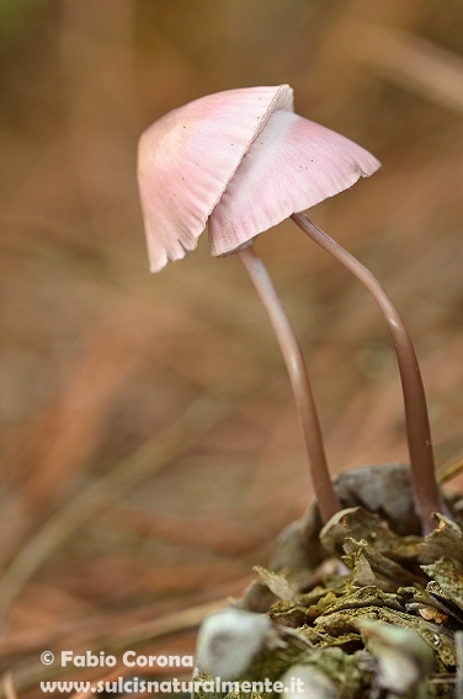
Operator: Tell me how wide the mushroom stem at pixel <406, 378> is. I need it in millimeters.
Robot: 2 mm
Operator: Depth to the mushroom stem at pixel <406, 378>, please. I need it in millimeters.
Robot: 115 mm
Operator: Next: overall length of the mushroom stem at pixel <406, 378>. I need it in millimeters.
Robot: 34 mm
